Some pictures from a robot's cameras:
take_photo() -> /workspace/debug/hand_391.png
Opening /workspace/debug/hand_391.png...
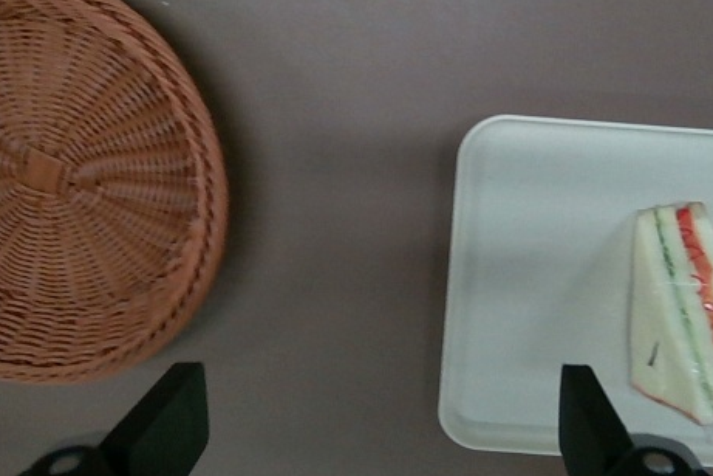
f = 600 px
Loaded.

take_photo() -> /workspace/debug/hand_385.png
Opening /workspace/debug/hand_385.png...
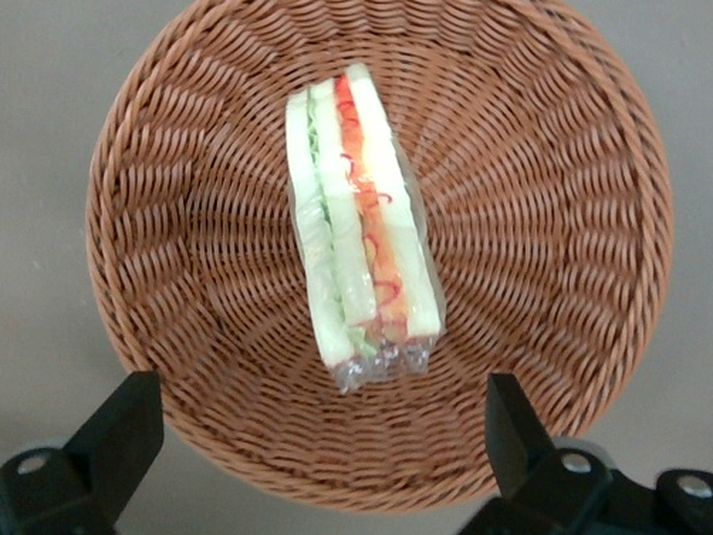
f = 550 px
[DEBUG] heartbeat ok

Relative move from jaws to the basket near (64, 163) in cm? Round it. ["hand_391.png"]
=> 25 cm left, 2 cm up and 27 cm forward to get there.
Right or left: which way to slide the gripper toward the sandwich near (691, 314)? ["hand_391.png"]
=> Right for the sandwich near (691, 314).
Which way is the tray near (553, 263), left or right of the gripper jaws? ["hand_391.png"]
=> Right.
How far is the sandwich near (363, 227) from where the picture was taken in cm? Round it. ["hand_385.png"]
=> Approximately 22 cm.
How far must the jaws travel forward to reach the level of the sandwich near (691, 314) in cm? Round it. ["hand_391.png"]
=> About 21 cm, forward only.
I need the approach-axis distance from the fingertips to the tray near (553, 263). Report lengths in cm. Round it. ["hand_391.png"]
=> Roughly 28 cm.
